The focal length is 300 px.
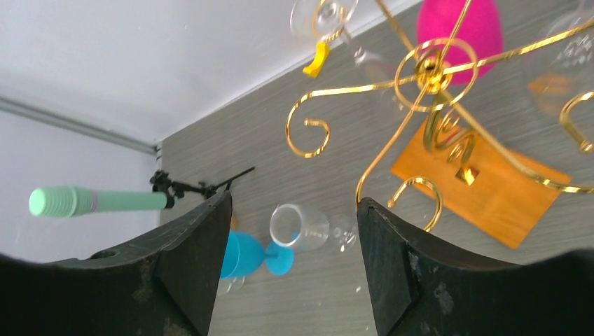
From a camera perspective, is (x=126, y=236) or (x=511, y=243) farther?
(x=126, y=236)

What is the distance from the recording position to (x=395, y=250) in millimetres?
92

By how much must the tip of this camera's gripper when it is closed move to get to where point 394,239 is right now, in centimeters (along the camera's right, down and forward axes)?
(3.3, 0.5, -5.7)

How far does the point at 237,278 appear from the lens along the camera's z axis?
680 mm

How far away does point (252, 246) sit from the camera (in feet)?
1.700

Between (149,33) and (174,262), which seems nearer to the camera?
(174,262)

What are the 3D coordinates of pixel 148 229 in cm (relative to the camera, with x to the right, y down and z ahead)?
(-45.8, 18.6, 91.6)

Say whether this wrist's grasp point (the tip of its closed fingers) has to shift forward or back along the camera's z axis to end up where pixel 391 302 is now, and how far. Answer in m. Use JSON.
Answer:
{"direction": "back", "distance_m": 0.053}

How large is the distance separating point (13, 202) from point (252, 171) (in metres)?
0.550

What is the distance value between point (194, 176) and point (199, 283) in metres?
0.796

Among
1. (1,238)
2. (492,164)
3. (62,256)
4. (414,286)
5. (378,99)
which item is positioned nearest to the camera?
(414,286)

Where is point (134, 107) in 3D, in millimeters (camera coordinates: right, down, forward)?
(-453, -170, 830)

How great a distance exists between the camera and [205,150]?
854 mm

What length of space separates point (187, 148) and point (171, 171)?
0.091 m

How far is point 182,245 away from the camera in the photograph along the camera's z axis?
8.9 centimetres

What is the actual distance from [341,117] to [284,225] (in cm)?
28.7

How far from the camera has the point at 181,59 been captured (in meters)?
0.693

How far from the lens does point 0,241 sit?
0.651 m

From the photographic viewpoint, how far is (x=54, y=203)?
15.44 inches

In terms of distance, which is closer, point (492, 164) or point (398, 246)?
point (398, 246)

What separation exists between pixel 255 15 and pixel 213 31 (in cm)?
9.7

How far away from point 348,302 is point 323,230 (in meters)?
0.169

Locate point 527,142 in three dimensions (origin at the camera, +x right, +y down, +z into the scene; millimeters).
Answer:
(340, -39, 445)

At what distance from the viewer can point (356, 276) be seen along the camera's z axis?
536 millimetres

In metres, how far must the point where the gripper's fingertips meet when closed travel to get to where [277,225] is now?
0.309

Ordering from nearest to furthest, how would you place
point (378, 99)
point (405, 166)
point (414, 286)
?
point (414, 286), point (405, 166), point (378, 99)

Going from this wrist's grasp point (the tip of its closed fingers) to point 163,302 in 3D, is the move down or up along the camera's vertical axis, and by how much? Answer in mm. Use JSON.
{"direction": "down", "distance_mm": 18}
